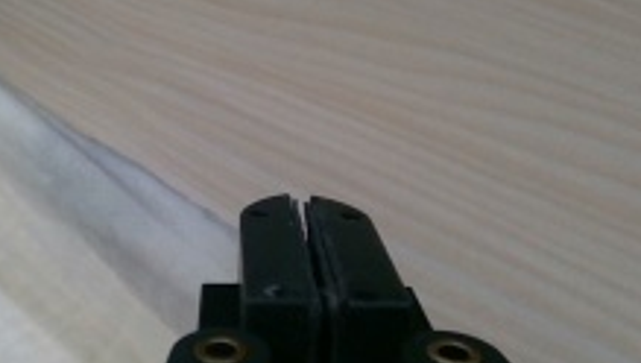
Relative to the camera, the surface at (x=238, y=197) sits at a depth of 189mm.
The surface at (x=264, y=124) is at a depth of 209mm.
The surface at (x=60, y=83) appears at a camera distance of 218mm.
